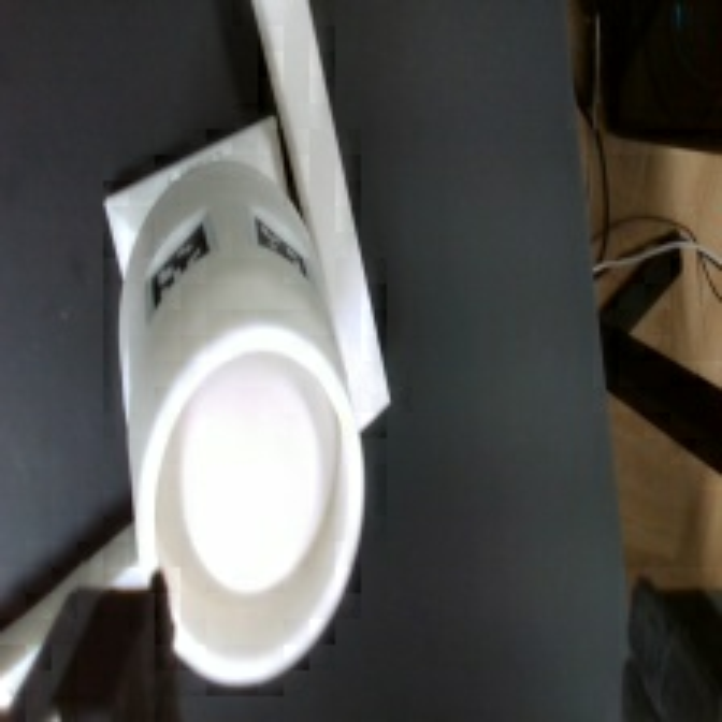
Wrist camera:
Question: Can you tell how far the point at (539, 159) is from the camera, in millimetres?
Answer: 327 millimetres.

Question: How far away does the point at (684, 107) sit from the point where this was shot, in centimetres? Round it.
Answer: 104 centimetres.

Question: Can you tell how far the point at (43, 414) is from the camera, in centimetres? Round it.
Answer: 26 centimetres.

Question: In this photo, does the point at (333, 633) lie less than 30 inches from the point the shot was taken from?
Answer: Yes.

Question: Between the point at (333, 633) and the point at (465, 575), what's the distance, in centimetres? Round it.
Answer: 10 centimetres.

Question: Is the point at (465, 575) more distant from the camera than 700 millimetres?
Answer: No.

